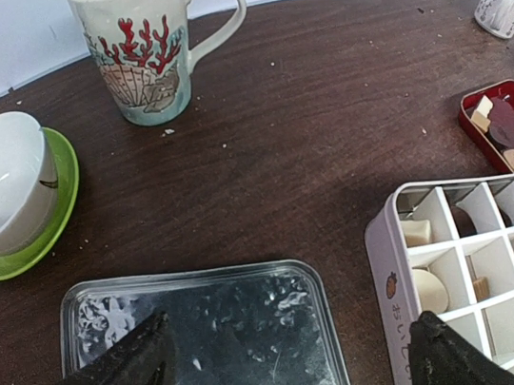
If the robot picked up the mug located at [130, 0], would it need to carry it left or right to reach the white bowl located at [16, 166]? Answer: Left.
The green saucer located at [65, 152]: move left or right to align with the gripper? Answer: Right.
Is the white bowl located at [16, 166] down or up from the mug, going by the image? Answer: Down.
